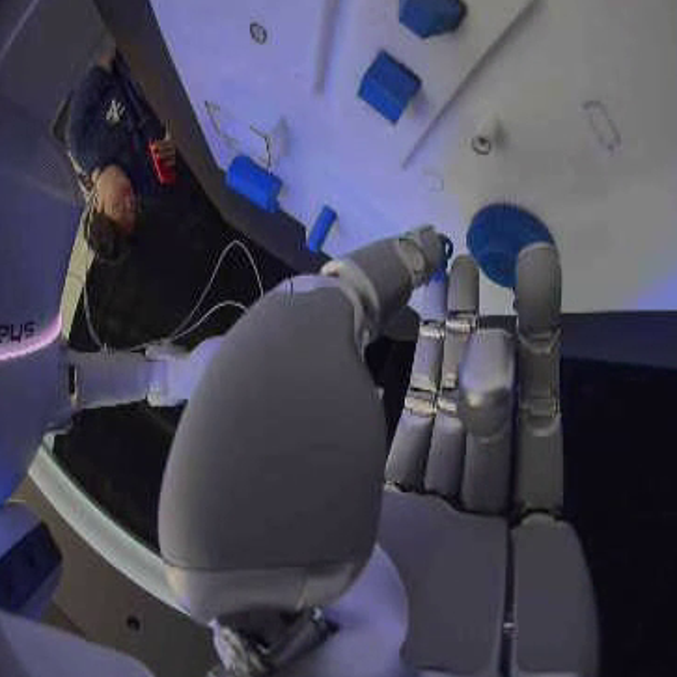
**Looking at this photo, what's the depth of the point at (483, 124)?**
Close to 0.089 m.

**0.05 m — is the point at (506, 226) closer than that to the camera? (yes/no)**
No.

